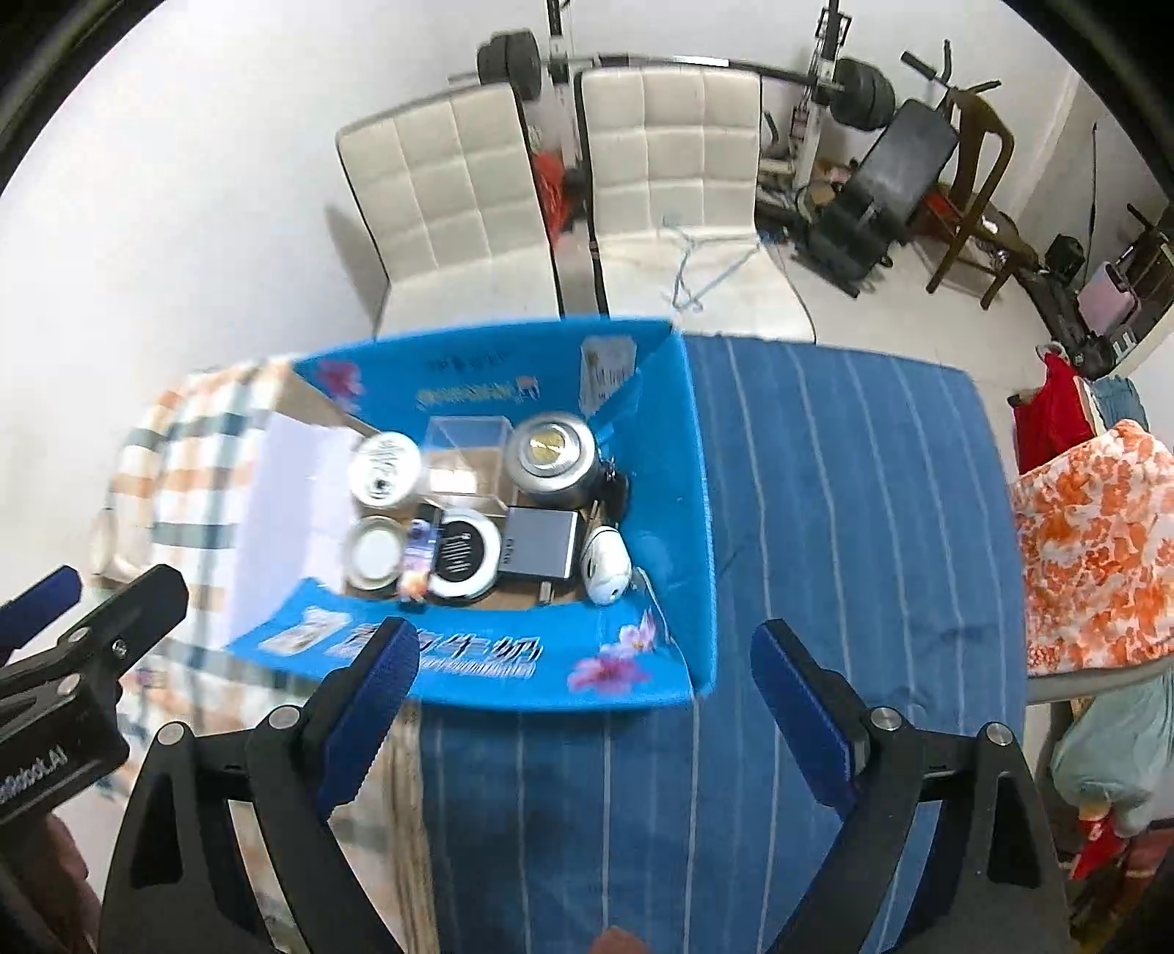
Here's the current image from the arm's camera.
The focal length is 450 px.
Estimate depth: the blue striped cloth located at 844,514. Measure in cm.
Around 35.7 cm.
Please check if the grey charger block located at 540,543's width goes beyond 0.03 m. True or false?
True
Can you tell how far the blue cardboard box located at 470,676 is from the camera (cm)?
The camera is 25.1 cm from the blue cardboard box located at 470,676.
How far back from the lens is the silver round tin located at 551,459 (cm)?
Approximately 33.0 cm.
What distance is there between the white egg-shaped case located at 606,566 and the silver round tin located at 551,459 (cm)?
The distance is about 8.7 cm.
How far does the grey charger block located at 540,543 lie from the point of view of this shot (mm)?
Around 334 mm.
